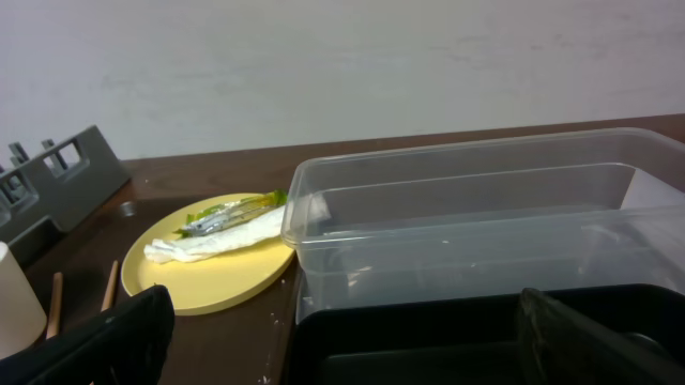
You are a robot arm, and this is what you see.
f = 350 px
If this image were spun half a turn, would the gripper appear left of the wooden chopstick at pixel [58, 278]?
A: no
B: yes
B: yes
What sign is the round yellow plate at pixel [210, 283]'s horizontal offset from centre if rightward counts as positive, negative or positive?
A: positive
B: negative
B: negative
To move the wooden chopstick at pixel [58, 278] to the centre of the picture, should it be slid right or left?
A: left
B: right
B: right
